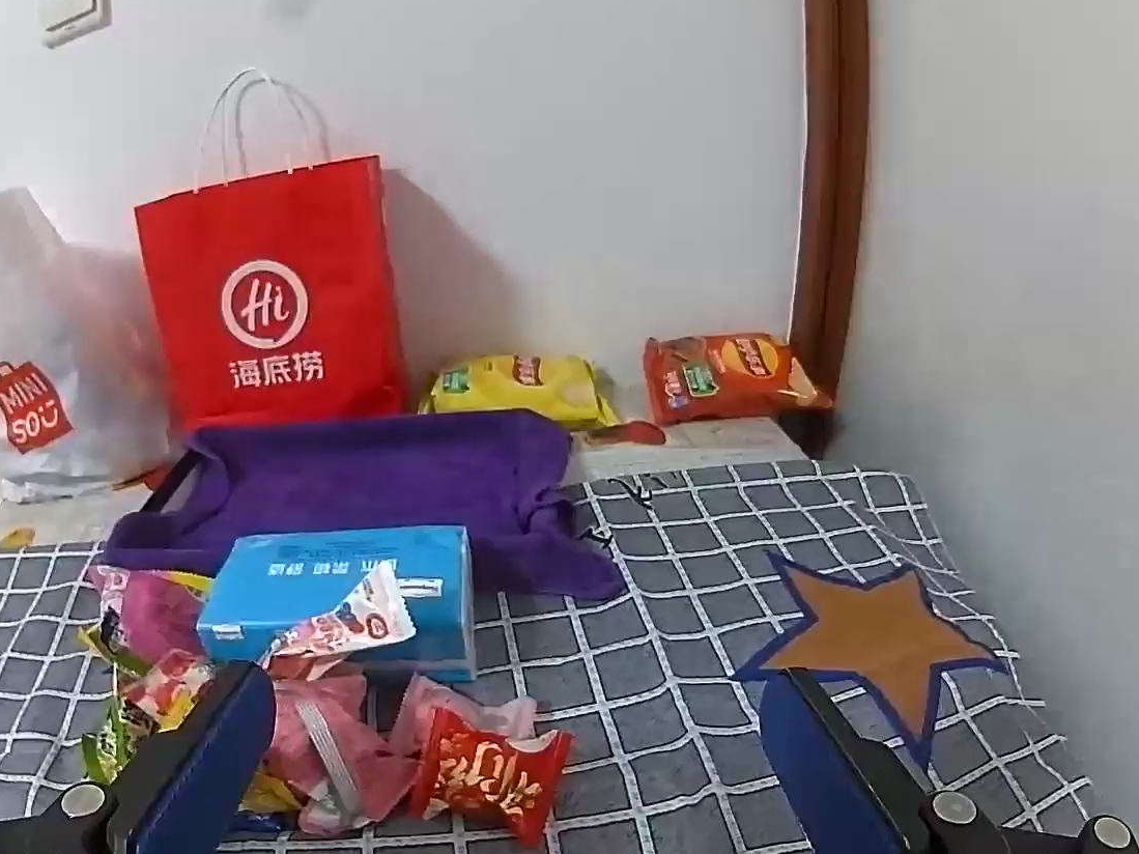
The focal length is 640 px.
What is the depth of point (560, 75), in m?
0.536
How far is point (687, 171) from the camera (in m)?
0.602
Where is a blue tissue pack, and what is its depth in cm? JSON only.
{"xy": [276, 581], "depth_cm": 35.2}
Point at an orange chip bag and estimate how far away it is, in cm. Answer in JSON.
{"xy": [737, 375], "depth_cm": 64.1}
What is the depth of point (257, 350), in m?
0.558
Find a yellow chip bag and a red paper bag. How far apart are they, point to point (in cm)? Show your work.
Yellow chip bag: at (558, 385), depth ≈ 63.1 cm
Red paper bag: at (271, 282), depth ≈ 52.5 cm
Gap across the image ≈ 27.5 cm
Depth gap = 63.1 − 52.5 = 10.6 cm
Distance = √(gap across the image² + depth gap²) = √(27.5² + 10.6²) = 29.5 cm
